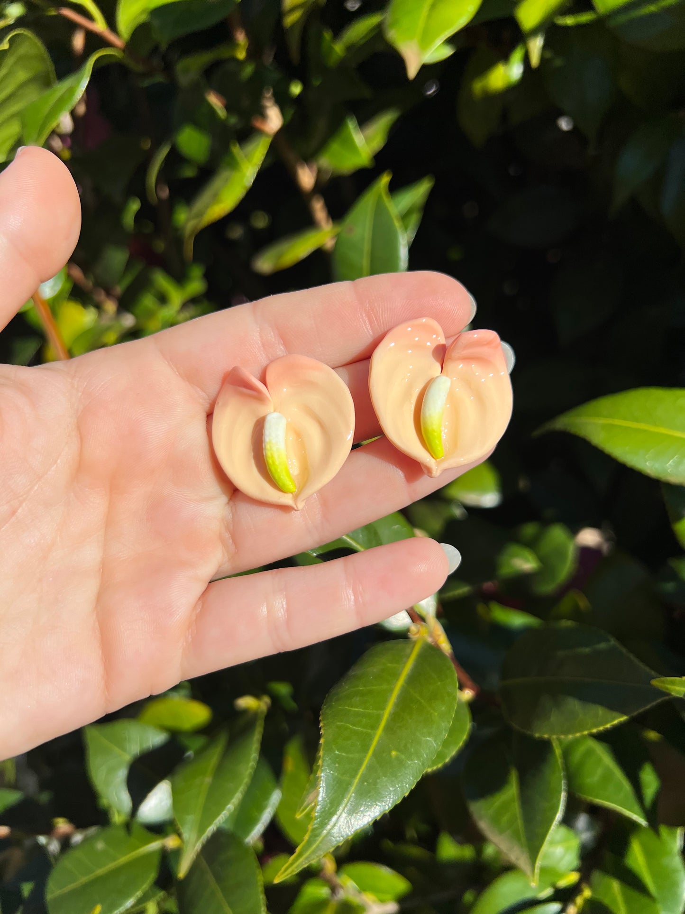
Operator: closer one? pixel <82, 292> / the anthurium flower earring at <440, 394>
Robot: the anthurium flower earring at <440, 394>
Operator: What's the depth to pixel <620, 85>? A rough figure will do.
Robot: 17 centimetres
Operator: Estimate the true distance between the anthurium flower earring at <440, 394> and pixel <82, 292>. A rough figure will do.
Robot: 10 centimetres
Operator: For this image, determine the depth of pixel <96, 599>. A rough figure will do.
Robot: 19 centimetres
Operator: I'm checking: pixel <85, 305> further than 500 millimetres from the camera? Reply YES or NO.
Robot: NO
